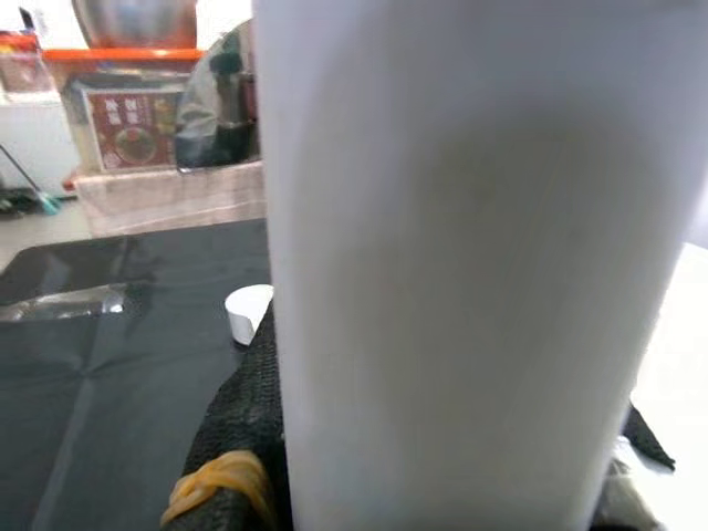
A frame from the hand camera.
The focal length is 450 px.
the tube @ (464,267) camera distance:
51 mm
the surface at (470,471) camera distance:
62 mm
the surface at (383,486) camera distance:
65 mm
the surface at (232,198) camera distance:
1147 mm
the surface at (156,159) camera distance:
1073 mm
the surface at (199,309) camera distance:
456 mm
